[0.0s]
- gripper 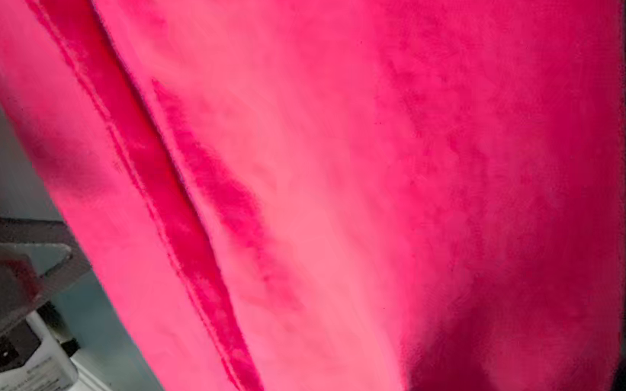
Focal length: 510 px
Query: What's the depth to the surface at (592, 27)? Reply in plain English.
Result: The camera is 2.1 inches from the surface at (592, 27).
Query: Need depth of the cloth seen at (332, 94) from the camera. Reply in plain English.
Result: Roughly 3.3 inches from the viewpoint.
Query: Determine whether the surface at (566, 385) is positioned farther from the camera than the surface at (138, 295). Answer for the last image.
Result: No
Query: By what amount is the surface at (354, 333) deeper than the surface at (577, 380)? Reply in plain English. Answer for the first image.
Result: About 2.0 inches further away.
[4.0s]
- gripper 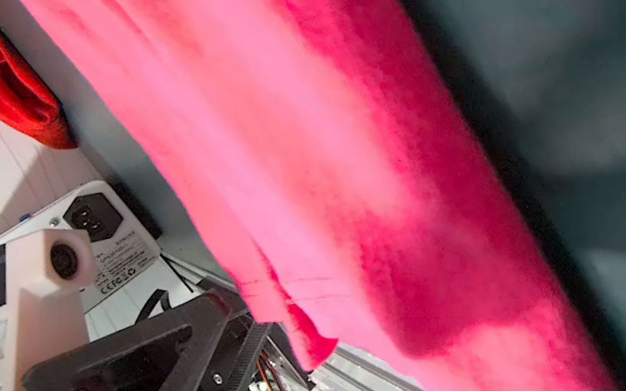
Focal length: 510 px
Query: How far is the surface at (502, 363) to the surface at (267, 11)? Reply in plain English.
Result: I get 2.7 inches.
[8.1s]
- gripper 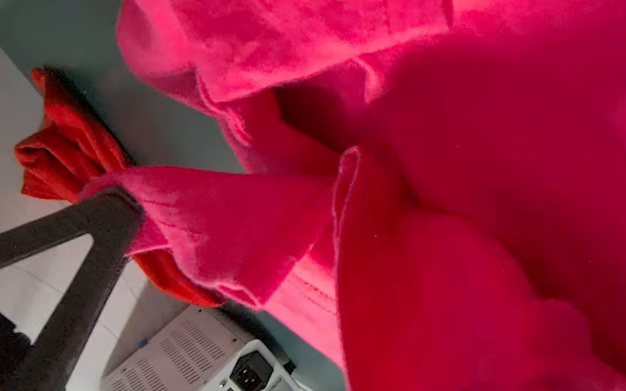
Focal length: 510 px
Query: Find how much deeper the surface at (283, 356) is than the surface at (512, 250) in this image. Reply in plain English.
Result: Depth difference is 18.5 inches.
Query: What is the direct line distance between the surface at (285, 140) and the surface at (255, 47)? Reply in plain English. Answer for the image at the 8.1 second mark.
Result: It comes to 1.5 inches.
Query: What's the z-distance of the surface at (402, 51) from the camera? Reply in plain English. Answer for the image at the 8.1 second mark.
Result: Somewhere near 4.8 inches.
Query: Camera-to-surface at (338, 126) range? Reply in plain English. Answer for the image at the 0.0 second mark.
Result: Roughly 3.4 inches from the viewpoint.
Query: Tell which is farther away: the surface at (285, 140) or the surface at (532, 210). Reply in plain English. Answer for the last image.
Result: Looks like the surface at (285, 140).
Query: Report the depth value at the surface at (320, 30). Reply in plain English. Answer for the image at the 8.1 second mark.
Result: It's about 5.2 inches away.
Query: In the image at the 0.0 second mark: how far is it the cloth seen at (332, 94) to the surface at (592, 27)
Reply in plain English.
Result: My estimate is 1.6 inches.
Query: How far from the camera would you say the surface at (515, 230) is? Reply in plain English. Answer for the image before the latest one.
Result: About 3.2 inches.
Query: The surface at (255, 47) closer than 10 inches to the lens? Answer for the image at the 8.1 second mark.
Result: Yes
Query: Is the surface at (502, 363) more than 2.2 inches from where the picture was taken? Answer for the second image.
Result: Yes
